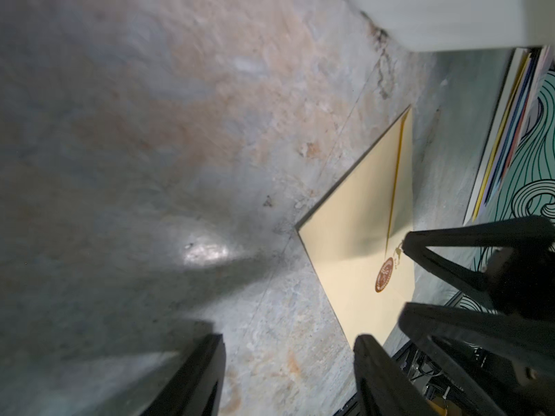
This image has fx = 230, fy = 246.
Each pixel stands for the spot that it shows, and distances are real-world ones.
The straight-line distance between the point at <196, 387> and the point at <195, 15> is 9.6 centimeters.
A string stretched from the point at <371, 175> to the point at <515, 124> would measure 38.4 centimeters.
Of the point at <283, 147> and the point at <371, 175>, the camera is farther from the point at <371, 175>.
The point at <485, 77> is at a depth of 21.9 centimeters.
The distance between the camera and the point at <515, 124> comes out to 34.2 centimeters.
